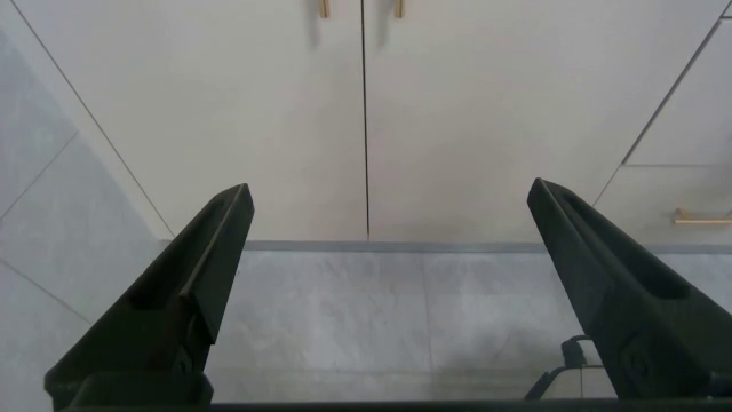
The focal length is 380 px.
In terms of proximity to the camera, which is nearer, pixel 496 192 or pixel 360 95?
pixel 360 95

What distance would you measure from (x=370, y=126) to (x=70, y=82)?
386mm

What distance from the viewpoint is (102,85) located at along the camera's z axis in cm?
47.1

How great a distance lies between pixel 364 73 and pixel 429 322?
471 mm

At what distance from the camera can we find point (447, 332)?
0.700m

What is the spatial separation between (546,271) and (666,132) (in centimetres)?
36.1

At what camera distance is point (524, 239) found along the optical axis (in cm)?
72.2

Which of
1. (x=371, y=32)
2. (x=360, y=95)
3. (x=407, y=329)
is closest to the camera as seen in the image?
(x=371, y=32)

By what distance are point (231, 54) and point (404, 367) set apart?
0.555 meters

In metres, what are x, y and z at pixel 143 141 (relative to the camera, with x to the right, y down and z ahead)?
(-0.316, -0.099, 0.537)

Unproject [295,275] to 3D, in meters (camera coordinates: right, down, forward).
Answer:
(-0.141, 0.133, 0.775)

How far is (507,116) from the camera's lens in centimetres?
51.3

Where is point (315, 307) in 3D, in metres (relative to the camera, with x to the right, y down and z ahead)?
(-0.095, 0.188, 0.730)

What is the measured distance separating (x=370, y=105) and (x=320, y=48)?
0.098m

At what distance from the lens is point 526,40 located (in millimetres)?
435

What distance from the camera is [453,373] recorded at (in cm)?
64.8

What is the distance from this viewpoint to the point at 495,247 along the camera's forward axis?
2.694ft

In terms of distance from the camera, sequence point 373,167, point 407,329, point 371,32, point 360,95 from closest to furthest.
point 371,32, point 360,95, point 373,167, point 407,329

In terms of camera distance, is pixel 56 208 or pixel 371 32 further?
pixel 56 208

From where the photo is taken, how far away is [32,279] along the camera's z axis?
465mm

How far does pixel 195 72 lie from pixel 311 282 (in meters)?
0.451

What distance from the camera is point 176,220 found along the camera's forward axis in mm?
669
